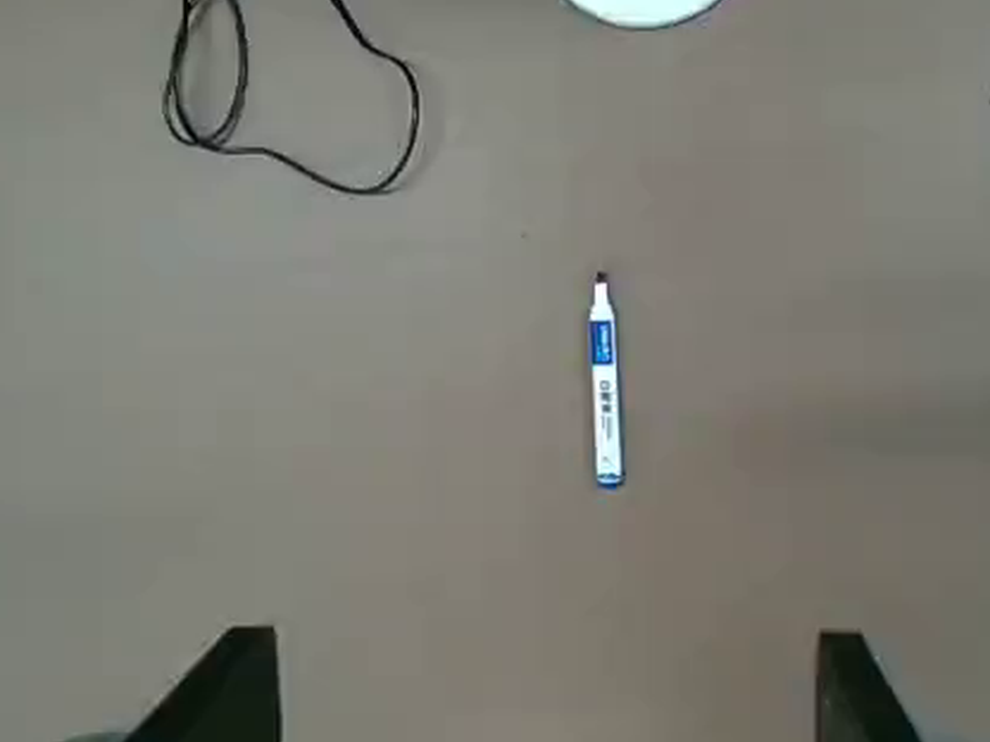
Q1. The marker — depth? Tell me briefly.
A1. Estimated at 581 millimetres.

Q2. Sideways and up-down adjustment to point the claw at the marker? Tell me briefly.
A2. Translate 1 millimetre right and 11 millimetres up.

